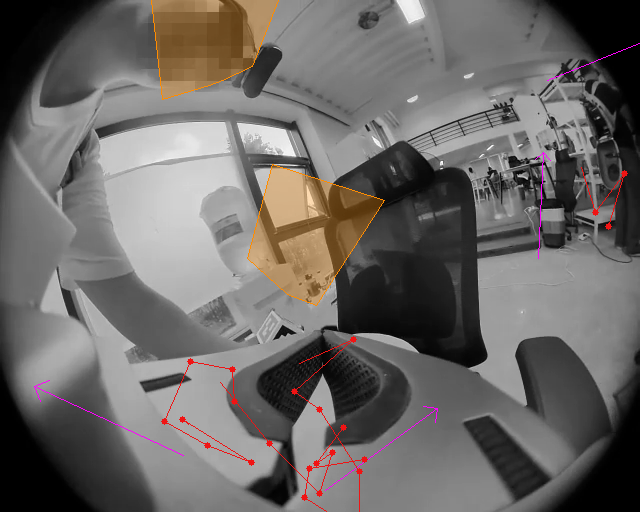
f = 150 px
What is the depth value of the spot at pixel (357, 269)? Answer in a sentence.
The camera is separated from the spot at pixel (357, 269) by 0.51 m.

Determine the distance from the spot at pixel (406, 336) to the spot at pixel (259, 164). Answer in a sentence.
The vector from the spot at pixel (406, 336) to the spot at pixel (259, 164) has a length of 1.78 m.

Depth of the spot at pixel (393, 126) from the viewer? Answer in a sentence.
The spot at pixel (393, 126) appears at a camera distance of 5.03 m.

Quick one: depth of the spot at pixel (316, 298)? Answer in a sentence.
The camera sees the spot at pixel (316, 298) at a depth of 1.30 m.

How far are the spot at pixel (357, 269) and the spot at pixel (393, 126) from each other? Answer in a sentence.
The direct distance between the spot at pixel (357, 269) and the spot at pixel (393, 126) works out to 7.87 m.

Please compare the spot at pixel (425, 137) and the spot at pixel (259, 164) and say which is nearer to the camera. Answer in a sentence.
Of the spot at pixel (425, 137) and the spot at pixel (259, 164), the one in front from the camera's view is the spot at pixel (259, 164).

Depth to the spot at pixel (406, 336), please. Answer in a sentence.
The distance between the camera and the spot at pixel (406, 336) comes out to 0.39 m.

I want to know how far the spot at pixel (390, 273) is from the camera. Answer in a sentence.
In this image, the depth of the spot at pixel (390, 273) is roughly 0.43 m.

